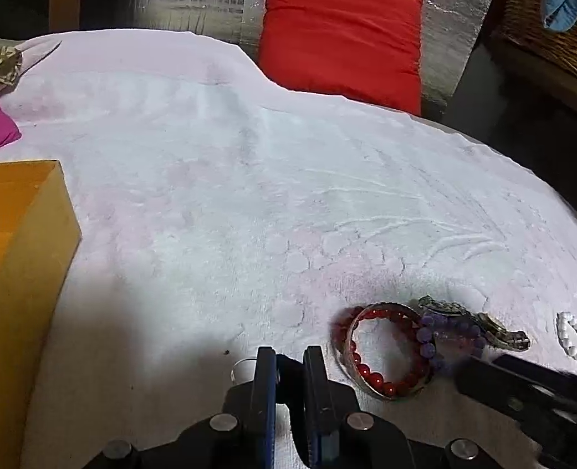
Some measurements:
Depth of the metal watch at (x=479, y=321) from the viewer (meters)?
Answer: ~0.219 meters.
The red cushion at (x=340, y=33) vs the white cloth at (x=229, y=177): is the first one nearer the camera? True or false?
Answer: False.
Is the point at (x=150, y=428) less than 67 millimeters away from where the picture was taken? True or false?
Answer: False.
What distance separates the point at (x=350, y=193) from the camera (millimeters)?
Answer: ~317 millimeters.
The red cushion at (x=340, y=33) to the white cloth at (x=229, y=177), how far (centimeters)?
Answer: ~59.2 centimeters.
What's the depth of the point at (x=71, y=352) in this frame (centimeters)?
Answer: ~15.2 centimeters.
